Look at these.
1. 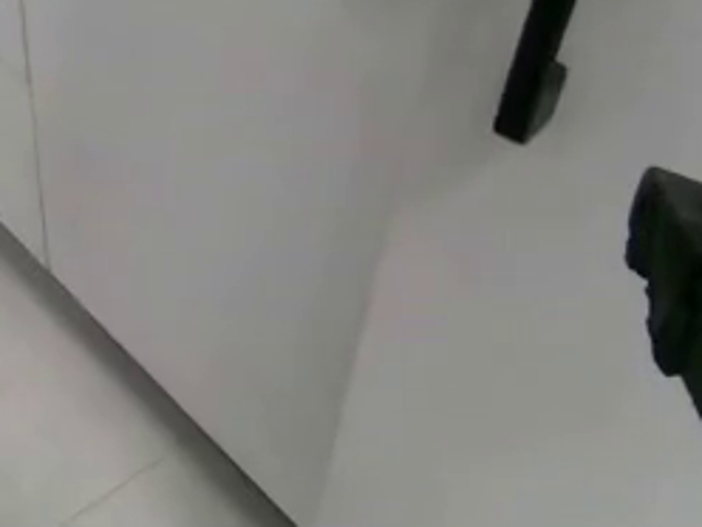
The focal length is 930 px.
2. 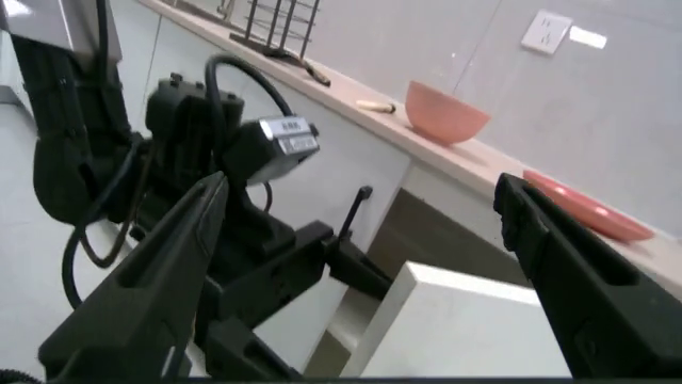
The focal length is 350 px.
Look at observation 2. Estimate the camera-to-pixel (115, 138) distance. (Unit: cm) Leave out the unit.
26.3
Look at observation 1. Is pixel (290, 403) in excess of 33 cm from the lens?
Yes.
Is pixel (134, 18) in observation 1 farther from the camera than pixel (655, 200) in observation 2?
No.
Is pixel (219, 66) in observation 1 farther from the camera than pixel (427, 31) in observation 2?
No.
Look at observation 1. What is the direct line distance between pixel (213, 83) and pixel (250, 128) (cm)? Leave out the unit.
3.6
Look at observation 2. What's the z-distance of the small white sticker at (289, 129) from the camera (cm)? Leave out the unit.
19.0
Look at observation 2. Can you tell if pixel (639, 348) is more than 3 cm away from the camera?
Yes.
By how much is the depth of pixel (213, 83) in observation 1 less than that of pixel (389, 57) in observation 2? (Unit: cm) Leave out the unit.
62.3
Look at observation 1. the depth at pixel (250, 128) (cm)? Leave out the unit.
51.8
